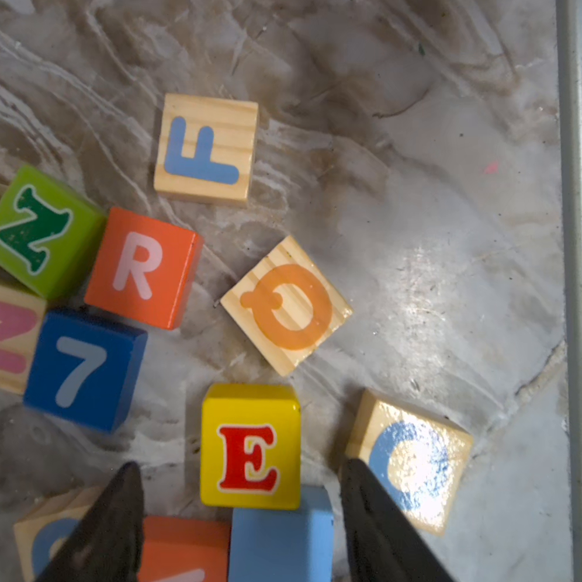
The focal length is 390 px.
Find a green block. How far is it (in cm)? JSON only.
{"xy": [41, 233], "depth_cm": 12.0}
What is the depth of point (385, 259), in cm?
13.3
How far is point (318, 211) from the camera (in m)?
0.14
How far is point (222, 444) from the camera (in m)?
0.11
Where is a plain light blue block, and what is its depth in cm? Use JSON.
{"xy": [282, 542], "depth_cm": 11.6}
